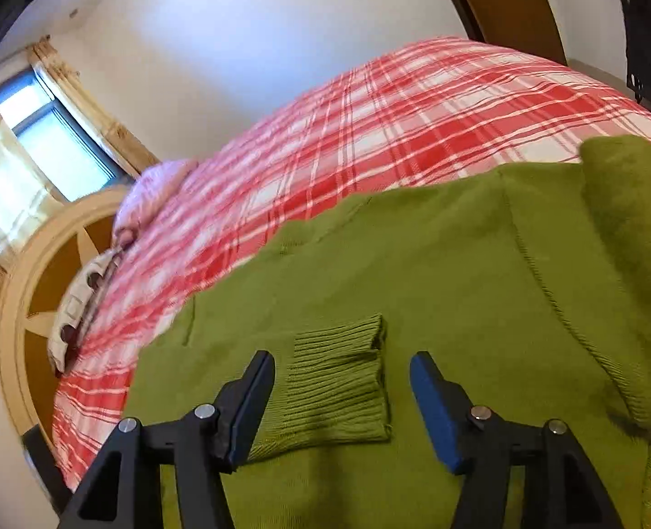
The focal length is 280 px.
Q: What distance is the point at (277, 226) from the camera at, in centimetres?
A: I'd say 30.2 cm.
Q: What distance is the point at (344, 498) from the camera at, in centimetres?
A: I'd say 9.3 cm.
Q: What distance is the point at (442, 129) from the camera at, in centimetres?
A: I'd say 25.5 cm.
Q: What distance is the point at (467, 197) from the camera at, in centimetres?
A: I'd say 16.4 cm.
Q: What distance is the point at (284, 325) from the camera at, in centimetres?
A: I'd say 19.4 cm.
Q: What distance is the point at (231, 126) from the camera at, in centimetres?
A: I'd say 193.4 cm.
